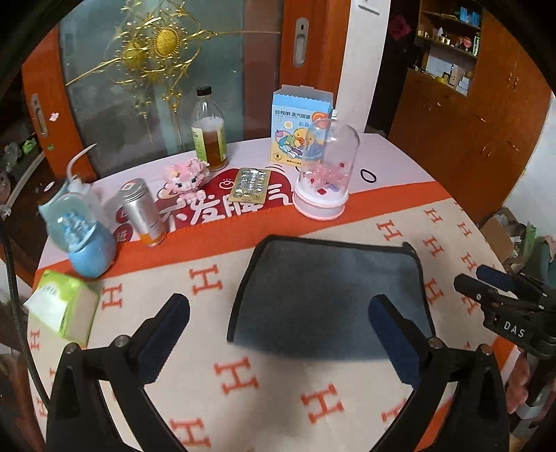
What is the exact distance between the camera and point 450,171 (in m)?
1.37

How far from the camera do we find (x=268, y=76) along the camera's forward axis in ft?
1.61

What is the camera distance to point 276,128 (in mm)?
435

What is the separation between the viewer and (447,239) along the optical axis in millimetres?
383

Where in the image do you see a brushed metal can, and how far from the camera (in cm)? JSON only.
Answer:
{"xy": [142, 212], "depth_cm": 28.7}

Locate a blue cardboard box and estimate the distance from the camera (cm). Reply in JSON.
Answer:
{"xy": [299, 129], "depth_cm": 42.1}

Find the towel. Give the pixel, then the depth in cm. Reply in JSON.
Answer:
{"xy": [330, 296], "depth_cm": 28.8}

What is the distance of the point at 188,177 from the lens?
0.37 meters

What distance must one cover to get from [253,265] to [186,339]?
0.475 ft

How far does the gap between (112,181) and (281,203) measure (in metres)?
0.49

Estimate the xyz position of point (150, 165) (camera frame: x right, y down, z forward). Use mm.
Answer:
(-350, -195, 500)

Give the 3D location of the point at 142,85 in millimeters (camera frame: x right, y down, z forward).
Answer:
(-351, -395, 374)

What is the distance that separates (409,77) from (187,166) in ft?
7.40

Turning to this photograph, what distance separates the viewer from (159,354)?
0.244ft

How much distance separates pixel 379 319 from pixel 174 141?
0.68 metres

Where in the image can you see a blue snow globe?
(82, 233)

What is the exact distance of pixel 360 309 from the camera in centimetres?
27.6

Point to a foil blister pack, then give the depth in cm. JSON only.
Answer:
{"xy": [251, 185], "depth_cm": 43.6}

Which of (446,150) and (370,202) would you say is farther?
(446,150)

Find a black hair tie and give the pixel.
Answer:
(368,176)

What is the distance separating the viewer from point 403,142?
1796 mm

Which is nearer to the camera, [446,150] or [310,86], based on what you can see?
[310,86]

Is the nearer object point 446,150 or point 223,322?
point 223,322
